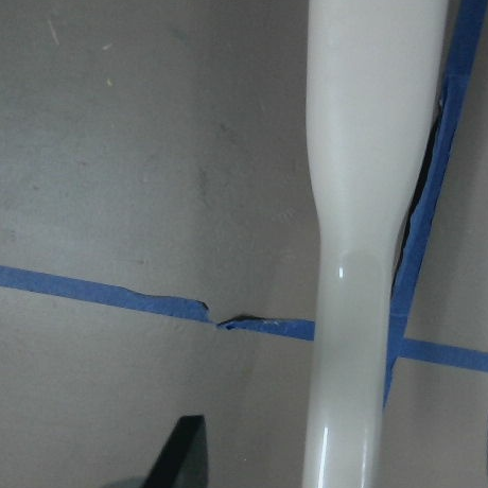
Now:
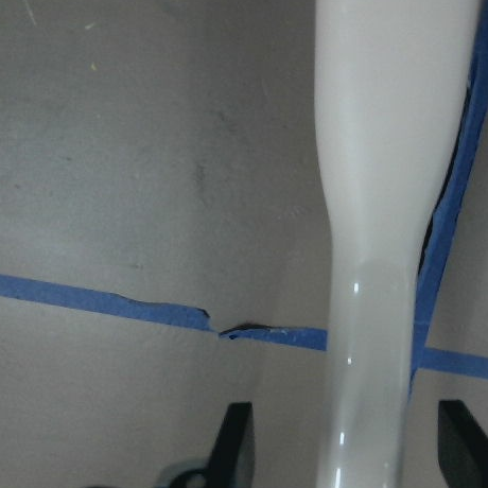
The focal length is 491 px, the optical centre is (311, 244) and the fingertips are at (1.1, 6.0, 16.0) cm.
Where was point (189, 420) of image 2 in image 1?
[187, 406]
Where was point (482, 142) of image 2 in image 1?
[452, 154]
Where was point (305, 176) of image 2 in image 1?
[297, 182]
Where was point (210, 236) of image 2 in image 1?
[210, 234]
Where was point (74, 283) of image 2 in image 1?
[84, 277]
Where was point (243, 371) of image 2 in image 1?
[238, 360]
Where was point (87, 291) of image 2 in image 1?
[96, 284]
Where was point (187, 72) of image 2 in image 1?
[193, 89]
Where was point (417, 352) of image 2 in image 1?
[397, 342]
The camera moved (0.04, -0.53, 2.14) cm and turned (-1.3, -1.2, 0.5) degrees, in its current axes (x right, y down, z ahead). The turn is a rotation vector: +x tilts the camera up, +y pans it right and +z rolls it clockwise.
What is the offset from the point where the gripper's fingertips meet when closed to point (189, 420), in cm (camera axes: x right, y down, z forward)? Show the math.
Same point in image 1: (187, 406)
Lens distortion: small
Without the rotation = (187, 406) rotated by (1.3, 1.2, -0.5) degrees = (200, 394)
Disparity in y = 394 - 420 = -26 px
Pixels from centre = 394 - 244 = 150 px
Depth = (focal length · move down - pixels from centre · move ahead) / disparity = (491 · (-0.53) - 150 · 2.14) / (-26) = (-260.23 - 321) / (-26) = -581.23 / (-26) = 22.4 cm
Right of the camera = (x - centre x) · depth / focal length = (189 - 311) · 22.4 / 491 = -5.6 cm
Down from the camera = (y - centre y) · depth / focal length = (420 - 244) · 22.4 / 491 = 8.0 cm
From the fingertips = (right, down, depth) - fingertips = (-5.6, 8.0, 22.4) - (1.1, 6.0, 16.0) = (-6.7, 2.0, 6.4) cm
Between the fingers? no
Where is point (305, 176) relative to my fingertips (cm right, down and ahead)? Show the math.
Same point in image 1: (297, 182)
Lens distortion: small
Without the rotation = (297, 182) rotated by (1.3, 1.2, -0.5) degrees = (307, 171)
Disparity in y = 171 - 176 = -5 px, too small to triangulate
Estimated depth ≈ 18.2 cm
Right of the camera = (x - centre x) · depth / focal length = (305 - 311) · 18.2 / 491 = -0.2 cm
Down from the camera = (y - centre y) · depth / focal length = (176 - 244) · 18.2 / 491 = -2.5 cm
From the fingertips = (right, down, depth) - fingertips = (-0.2, -2.5, 18.2) - (1.1, 6.0, 16.0) = (-1.3, -8.5, 2.2) cm
Between the fingers? no
